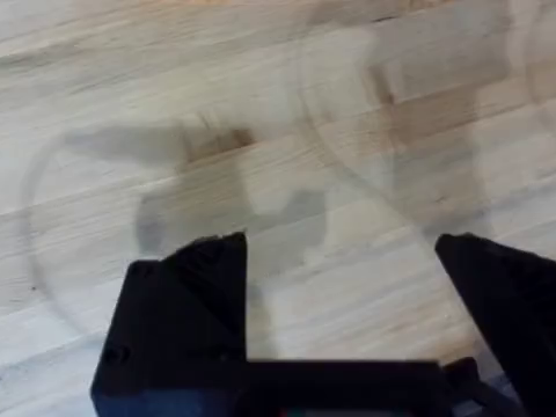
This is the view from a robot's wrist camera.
**Question:** Tell me the distance from the viewpoint to the surface at 289,207.
[A] 1716 millimetres
[B] 234 millimetres
[C] 454 millimetres
[D] 883 millimetres
**Answer:** C

**Question:** How much distance lies between the surface at 17,188 and the surface at 141,241, point to point?
[A] 77 millimetres
[B] 124 millimetres
**Answer:** B

**Question:** The surface at 451,46 is how far from the camera?
[A] 493 millimetres
[B] 228 millimetres
[C] 106 millimetres
**Answer:** A

**Question:** How far is the surface at 17,188 from me, looking through this camera?
[A] 606 millimetres
[B] 379 millimetres
**Answer:** B

**Question:** what is distance of the surface at 324,173 to the camera
[A] 267 millimetres
[B] 463 millimetres
**Answer:** B

**Question:** Determine the additional camera distance of the surface at 339,197 over the surface at 80,342.
[A] 123 millimetres
[B] 65 millimetres
**Answer:** B

**Question:** Give me the depth of the surface at 141,241.
[A] 207 millimetres
[B] 830 millimetres
[C] 1661 millimetres
[D] 414 millimetres
**Answer:** D

**Question:** Give me the direct distance from the surface at 289,207 to the surface at 339,197.
[A] 112 millimetres
[B] 17 millimetres
[C] 31 millimetres
[D] 59 millimetres
**Answer:** D

